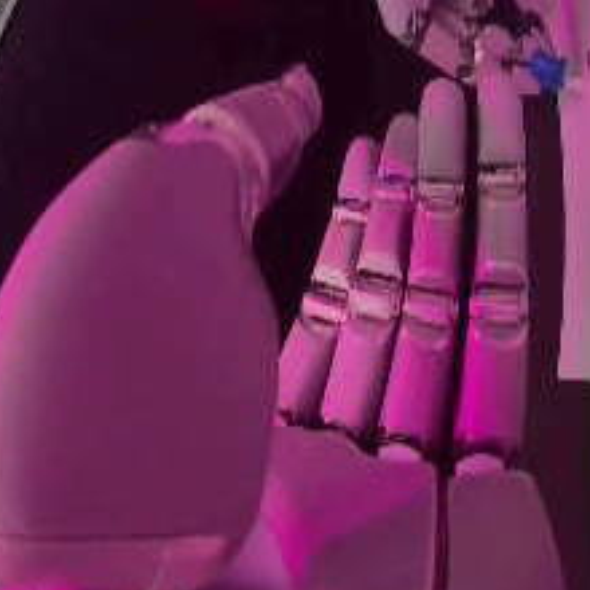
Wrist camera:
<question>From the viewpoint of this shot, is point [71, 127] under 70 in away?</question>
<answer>Yes</answer>
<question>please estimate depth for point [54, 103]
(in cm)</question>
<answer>76.0 cm</answer>
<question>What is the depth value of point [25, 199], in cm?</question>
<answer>74.1 cm</answer>
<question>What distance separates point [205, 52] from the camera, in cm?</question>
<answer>67.5 cm</answer>
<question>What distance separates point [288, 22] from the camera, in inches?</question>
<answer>25.2 in</answer>
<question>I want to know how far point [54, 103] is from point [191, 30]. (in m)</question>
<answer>0.424 m</answer>
